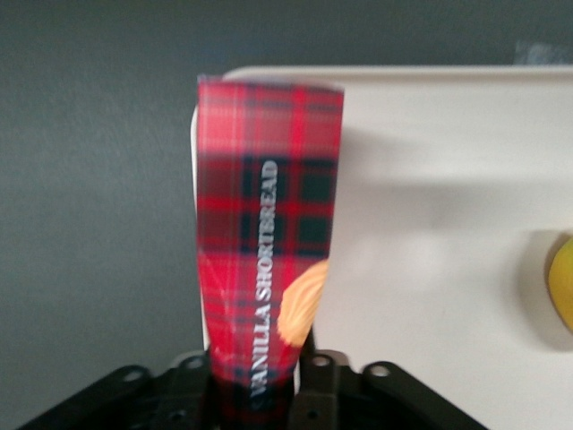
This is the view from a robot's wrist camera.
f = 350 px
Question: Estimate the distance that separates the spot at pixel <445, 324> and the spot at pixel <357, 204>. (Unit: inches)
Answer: 3.8 inches

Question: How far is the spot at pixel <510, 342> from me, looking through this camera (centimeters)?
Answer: 22.2 centimeters

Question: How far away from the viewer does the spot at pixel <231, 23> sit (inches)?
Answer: 7.4 inches

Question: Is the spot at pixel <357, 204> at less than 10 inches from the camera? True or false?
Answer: true

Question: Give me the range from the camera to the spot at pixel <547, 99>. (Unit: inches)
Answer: 7.9 inches

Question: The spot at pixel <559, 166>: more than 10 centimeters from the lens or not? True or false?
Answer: true

